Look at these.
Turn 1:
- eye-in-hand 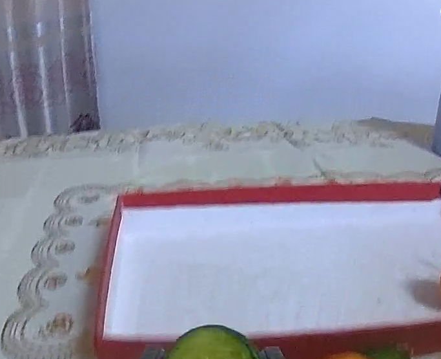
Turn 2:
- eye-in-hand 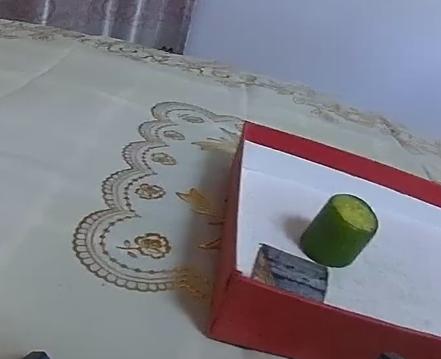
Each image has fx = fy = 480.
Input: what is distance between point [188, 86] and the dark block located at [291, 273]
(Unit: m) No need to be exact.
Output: 0.36
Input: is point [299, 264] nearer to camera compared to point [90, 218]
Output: Yes.
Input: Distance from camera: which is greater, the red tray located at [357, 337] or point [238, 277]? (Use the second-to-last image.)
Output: point [238, 277]
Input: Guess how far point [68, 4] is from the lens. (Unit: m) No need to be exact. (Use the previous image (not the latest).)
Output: 1.28
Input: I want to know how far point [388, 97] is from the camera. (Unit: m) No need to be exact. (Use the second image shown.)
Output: 1.16
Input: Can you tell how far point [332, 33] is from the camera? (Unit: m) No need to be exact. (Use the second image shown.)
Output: 1.18
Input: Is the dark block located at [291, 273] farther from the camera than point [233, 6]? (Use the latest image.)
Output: No.
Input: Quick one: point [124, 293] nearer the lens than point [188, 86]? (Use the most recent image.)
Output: Yes.
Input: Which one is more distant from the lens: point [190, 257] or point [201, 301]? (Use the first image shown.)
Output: point [190, 257]
